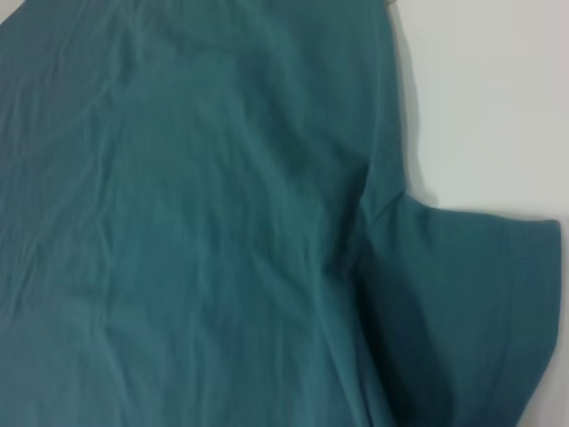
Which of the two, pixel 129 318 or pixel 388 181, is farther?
pixel 129 318

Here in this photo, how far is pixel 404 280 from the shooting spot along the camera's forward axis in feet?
0.841

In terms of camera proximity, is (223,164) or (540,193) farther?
(223,164)

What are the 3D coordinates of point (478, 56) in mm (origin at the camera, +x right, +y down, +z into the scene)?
(97, -81, 279)

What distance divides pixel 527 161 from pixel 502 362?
9.0 centimetres

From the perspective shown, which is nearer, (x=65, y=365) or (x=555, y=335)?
(x=555, y=335)

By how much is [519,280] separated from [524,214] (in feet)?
0.099

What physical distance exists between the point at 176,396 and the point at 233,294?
0.220 ft

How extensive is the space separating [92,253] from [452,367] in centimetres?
27.9

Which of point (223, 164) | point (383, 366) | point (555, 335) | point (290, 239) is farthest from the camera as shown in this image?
point (223, 164)

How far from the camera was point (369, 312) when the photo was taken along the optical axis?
259mm

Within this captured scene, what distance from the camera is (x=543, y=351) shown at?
0.714ft

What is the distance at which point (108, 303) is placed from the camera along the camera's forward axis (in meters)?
0.374

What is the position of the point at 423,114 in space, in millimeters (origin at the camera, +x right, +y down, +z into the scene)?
(71, -53, 286)

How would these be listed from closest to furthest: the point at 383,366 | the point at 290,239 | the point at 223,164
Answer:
the point at 383,366
the point at 290,239
the point at 223,164

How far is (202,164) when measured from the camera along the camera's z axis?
37.0cm

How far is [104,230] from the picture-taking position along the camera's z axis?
40.5 cm

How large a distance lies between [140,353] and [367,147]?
0.626 ft

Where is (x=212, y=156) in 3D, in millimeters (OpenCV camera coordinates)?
(-53, -40, 367)

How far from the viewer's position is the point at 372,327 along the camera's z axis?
25.6cm

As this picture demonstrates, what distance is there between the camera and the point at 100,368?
0.357 metres

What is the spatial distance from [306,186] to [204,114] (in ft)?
0.395

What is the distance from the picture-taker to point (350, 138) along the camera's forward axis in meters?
0.302
